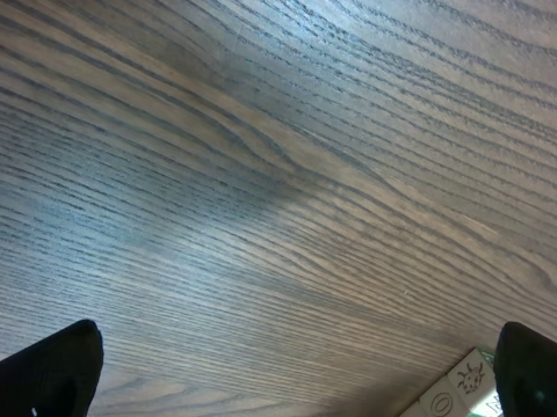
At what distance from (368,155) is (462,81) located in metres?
0.050

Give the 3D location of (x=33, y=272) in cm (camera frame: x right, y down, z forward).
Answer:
(-10.6, 2.8, 16.6)

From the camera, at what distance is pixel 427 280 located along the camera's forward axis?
0.213m

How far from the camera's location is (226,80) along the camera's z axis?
139 mm

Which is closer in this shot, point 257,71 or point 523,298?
point 257,71

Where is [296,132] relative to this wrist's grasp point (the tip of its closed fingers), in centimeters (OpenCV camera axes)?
(0.5, -6.5, 5.9)

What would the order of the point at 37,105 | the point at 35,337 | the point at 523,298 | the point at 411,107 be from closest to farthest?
the point at 37,105
the point at 411,107
the point at 35,337
the point at 523,298

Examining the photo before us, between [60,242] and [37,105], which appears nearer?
[37,105]

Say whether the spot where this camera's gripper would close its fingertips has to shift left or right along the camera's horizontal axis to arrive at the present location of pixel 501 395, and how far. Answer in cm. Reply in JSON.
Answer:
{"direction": "right", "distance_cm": 5.1}

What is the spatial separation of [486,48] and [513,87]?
0.081ft

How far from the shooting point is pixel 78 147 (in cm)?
14.2

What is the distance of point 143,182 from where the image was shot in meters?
0.154

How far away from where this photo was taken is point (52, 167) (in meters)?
0.145

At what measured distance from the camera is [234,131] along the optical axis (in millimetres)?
149

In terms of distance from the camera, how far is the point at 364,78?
0.147 meters

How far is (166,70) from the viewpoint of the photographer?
13.4cm

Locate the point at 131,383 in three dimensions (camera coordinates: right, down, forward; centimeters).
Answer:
(-8.2, 9.8, 21.2)

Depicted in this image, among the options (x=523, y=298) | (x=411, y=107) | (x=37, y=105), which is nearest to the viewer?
(x=37, y=105)

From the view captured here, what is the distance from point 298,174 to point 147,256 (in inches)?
3.03

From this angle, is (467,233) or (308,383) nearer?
(467,233)

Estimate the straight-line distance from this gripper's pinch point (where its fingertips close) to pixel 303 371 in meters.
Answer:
0.155

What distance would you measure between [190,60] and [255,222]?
7.3cm

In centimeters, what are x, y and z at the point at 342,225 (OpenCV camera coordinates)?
(3.1, 0.8, 18.2)

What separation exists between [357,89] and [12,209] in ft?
0.471

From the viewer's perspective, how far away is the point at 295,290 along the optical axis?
198 mm

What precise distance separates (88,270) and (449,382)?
0.801ft

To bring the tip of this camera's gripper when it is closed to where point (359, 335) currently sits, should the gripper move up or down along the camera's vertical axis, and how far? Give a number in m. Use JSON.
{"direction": "down", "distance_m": 0.043}
